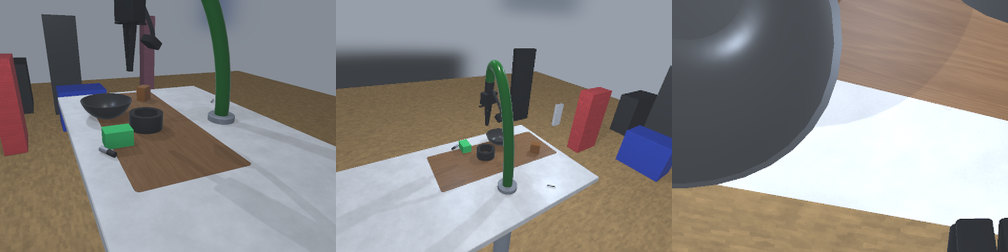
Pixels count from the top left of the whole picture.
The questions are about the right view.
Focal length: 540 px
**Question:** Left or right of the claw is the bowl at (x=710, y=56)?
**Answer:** left

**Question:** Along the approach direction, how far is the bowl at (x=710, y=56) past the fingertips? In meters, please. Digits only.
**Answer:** 0.162

